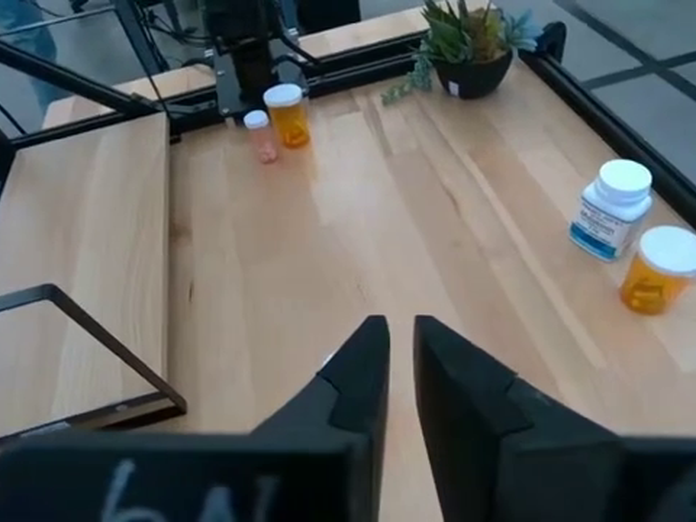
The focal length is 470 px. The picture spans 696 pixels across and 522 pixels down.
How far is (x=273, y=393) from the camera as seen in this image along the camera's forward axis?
1.301 ft

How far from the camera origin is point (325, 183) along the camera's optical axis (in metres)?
0.553

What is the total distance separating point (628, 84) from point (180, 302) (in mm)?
2224

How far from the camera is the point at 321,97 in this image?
670mm

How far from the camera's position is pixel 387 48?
2.291 feet

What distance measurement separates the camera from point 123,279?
442 millimetres

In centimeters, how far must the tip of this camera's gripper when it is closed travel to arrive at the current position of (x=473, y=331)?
31.4

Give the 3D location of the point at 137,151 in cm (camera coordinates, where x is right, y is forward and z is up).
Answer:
(-25.8, 57.2, 13.4)

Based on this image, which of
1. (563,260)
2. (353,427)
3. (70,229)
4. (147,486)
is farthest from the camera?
(70,229)

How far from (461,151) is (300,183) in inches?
7.68

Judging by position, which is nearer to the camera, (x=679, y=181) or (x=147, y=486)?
(x=147, y=486)

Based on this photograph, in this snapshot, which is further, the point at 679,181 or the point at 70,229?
the point at 70,229

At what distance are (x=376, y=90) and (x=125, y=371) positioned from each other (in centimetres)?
48.8

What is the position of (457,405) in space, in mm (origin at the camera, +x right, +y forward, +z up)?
(17, 74, -23)

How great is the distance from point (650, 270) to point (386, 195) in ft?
0.880

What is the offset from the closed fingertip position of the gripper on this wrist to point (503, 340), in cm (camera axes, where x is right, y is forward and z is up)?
(12.0, 28.7, -4.9)

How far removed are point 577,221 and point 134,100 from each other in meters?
0.556

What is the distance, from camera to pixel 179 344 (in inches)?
17.35

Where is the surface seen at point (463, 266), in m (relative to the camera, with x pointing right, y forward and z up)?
(0.111, 0.451, -0.005)

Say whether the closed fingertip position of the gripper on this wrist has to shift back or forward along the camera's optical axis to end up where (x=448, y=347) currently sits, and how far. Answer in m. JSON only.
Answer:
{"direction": "back", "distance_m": 0.023}

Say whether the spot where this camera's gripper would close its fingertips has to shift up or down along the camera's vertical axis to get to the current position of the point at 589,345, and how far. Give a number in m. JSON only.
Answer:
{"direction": "down", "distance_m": 0.052}

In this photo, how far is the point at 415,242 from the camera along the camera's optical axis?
47.6 centimetres

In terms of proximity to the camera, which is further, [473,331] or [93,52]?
[93,52]

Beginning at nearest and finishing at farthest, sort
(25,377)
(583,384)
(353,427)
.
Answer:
(353,427) → (583,384) → (25,377)

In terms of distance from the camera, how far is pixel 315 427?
59 mm

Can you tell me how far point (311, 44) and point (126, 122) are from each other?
330 millimetres

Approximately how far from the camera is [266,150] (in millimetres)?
574
